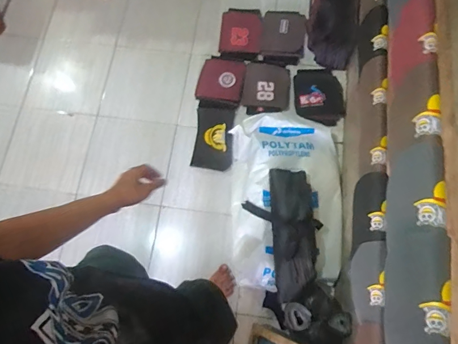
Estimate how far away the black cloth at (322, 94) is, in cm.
174.5
